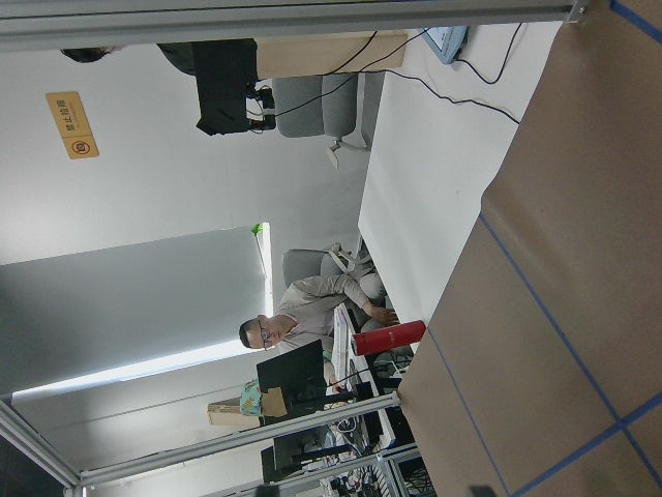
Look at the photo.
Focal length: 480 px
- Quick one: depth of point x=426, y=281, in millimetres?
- Roughly 1378 millimetres.
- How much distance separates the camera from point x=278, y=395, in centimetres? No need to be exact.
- Roughly 220 centimetres.
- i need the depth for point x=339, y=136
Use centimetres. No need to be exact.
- Roughly 253 centimetres.
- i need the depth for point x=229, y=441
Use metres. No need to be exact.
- Roughly 1.33 metres.
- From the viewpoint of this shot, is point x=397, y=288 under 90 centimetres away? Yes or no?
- No.
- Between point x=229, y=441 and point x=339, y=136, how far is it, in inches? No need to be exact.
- Roughly 66 inches.
